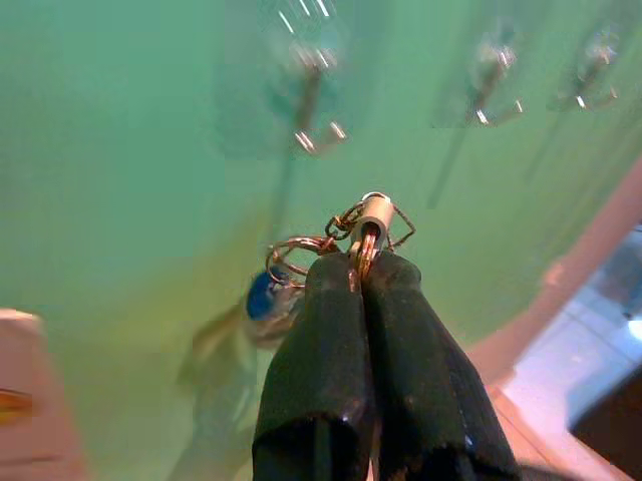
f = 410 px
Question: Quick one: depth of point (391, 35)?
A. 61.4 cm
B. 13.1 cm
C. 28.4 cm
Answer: B.

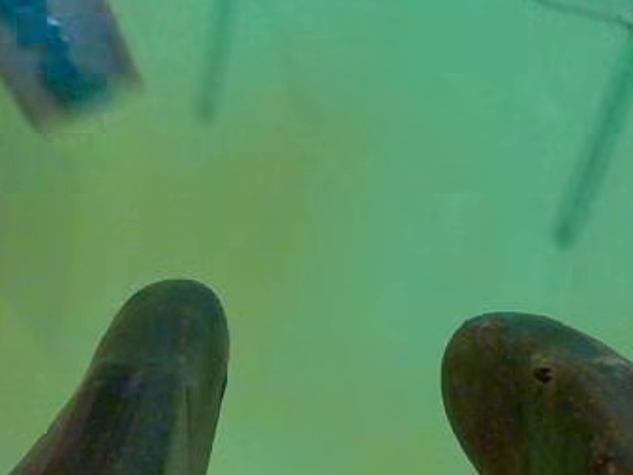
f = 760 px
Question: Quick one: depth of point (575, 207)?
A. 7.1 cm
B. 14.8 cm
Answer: B.

